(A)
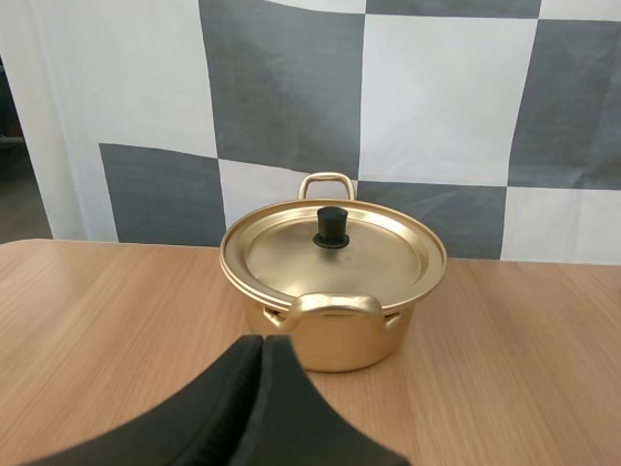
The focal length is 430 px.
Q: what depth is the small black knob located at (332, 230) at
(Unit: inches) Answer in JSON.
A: {"estimate_in": 12.6}
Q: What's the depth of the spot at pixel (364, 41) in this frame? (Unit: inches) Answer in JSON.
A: {"estimate_in": 16.3}
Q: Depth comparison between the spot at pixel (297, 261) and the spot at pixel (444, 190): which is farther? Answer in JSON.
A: {"estimate": "spot at pixel (444, 190)"}
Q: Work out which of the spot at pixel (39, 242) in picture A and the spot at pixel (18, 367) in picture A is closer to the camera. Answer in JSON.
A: {"estimate": "spot at pixel (18, 367) in picture A"}
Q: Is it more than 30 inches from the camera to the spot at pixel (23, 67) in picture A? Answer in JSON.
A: {"estimate": false}
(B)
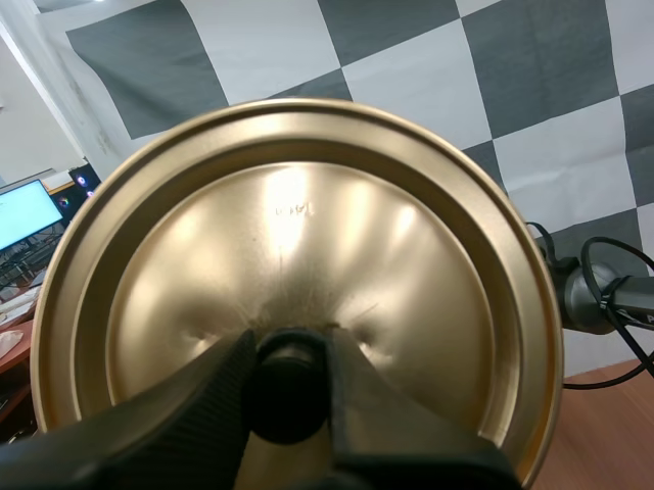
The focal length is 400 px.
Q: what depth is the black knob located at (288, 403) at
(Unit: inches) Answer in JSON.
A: {"estimate_in": 4.3}
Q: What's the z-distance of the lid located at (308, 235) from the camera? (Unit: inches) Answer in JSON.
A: {"estimate_in": 5.8}
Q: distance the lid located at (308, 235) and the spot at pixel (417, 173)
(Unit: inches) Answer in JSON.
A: {"estimate_in": 1.9}
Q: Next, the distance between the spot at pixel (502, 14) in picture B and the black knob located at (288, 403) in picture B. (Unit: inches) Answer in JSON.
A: {"estimate_in": 21.2}
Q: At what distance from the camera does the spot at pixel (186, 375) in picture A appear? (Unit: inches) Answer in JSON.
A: {"estimate_in": 12.0}
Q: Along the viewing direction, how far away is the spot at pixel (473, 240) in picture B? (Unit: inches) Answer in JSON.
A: {"estimate_in": 5.9}
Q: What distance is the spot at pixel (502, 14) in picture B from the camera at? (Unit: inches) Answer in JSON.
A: {"estimate_in": 18.9}
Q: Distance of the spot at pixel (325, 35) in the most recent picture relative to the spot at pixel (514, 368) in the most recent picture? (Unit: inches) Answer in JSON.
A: {"estimate_in": 19.1}
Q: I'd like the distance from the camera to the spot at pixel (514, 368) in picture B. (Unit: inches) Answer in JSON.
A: {"estimate_in": 5.7}
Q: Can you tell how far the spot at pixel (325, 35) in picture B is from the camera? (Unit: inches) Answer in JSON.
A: {"estimate_in": 19.9}
